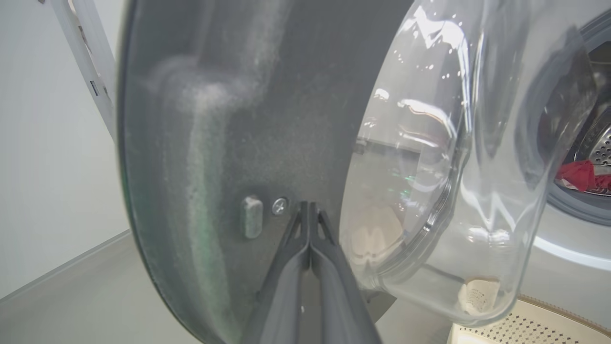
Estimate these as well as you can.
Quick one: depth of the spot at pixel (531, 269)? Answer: 411 millimeters
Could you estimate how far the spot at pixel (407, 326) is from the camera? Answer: 488 millimeters
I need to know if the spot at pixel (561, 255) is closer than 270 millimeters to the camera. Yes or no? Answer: No
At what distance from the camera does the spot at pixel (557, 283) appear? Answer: 392 millimeters
